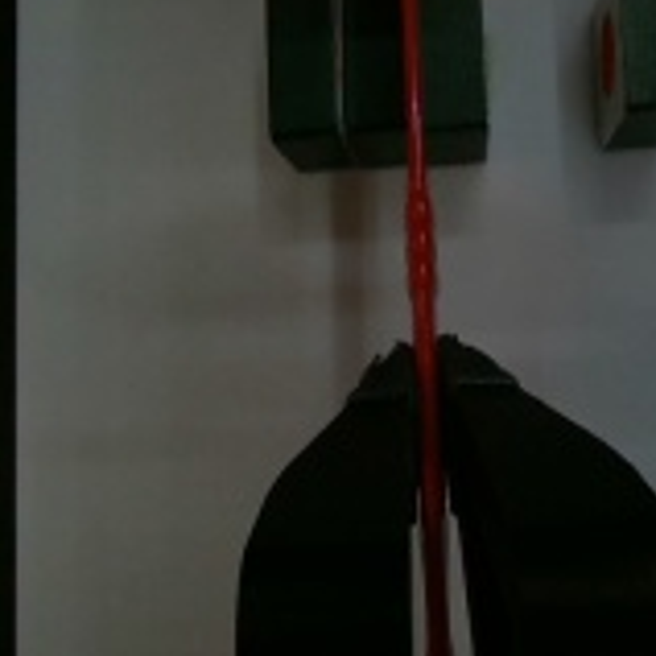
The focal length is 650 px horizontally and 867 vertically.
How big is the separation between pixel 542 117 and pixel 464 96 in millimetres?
42

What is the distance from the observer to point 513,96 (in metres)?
0.208

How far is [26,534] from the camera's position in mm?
244

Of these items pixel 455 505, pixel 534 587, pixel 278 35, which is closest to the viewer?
pixel 534 587

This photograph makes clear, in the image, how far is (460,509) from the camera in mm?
110

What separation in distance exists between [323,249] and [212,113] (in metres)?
0.055

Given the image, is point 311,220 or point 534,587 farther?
point 311,220

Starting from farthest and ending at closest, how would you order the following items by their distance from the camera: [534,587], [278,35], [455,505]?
[278,35] → [455,505] → [534,587]

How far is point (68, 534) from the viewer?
0.241 metres

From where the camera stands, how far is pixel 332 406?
22.0 cm

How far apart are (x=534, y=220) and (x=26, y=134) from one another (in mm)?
186

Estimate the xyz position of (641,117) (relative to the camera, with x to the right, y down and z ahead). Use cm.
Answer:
(8.9, -4.5, 17.3)

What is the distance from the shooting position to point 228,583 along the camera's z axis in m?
0.227

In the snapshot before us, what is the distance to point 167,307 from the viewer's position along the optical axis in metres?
0.234

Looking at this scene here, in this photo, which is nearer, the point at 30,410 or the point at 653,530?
the point at 653,530

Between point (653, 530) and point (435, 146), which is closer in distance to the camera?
point (653, 530)

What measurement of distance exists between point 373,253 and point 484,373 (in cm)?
11.1

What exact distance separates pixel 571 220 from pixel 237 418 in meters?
0.123

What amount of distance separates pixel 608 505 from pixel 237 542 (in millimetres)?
169

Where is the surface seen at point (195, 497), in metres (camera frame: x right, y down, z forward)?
(-0.045, 0.043, 0.230)

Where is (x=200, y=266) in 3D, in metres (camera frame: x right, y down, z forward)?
(-0.044, -0.016, 0.232)

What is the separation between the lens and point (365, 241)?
21.9cm

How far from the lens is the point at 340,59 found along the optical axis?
18.6 centimetres
